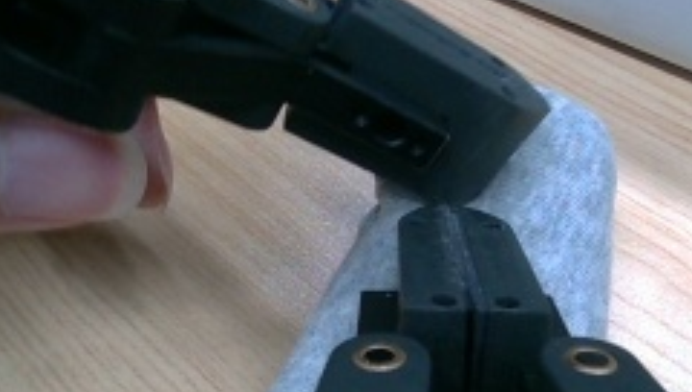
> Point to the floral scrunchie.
Not visible
> what is distance of point <560, 237> to the camera
Approx. 0.095 meters
> Please estimate how far point <260, 90> lies from the rolled cloth near <572, 183>.
Approx. 0.050 meters
